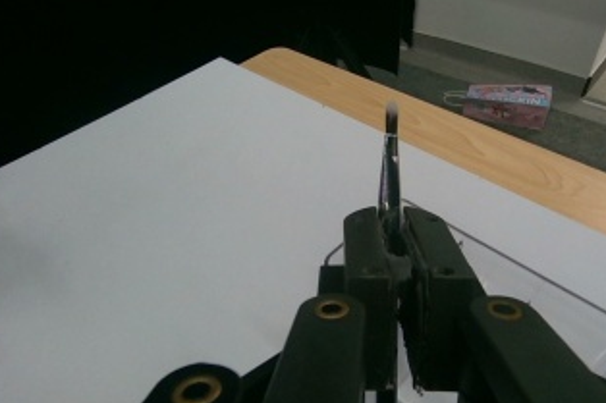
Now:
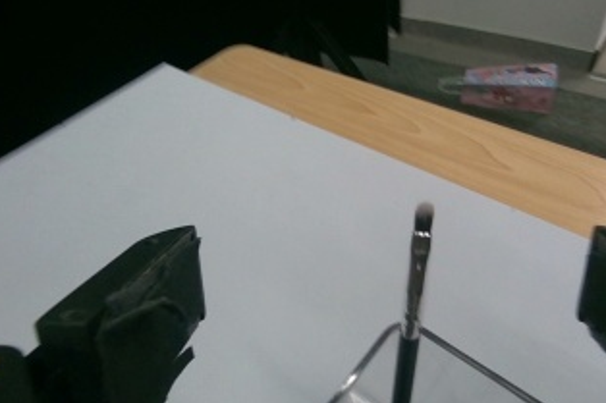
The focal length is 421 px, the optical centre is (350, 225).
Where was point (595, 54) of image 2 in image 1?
[588, 81]
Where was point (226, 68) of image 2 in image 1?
[269, 64]
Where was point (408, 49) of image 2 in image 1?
[417, 62]
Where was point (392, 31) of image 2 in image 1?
[404, 45]
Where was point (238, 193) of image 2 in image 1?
[281, 155]
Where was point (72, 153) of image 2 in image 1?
[150, 118]
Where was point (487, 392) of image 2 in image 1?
hidden
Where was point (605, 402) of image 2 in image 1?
[521, 292]
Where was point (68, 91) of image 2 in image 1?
[117, 74]
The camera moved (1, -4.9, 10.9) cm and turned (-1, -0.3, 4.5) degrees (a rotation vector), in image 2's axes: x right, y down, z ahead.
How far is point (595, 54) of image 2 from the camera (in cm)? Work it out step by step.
Match in image 1: (588, 81)
Lens distortion: small
With the camera's turn undone = (588, 81) rotated by (1, 0.3, -4.5) degrees = (580, 54)
Parallax in x = 580 - 595 = -15 px
Pixels from centre = 580 - 350 = 230 px
Depth = (focal length * move right - pixels from centre * move ahead) / parallax = (421 * 1 - 230 * 10.9) / (-15) = (421 - 2507) / (-15) = -2086 / (-15) = 139.1 cm
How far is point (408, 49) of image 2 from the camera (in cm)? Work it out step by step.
Match in image 1: (417, 62)
Lens distortion: small
With the camera's turn undone = (417, 62) rotated by (1, 0.3, -4.5) degrees = (406, 48)
Parallax in x = 406 - 408 = -2 px, too small to triangulate
Estimated depth: about 166.0 cm
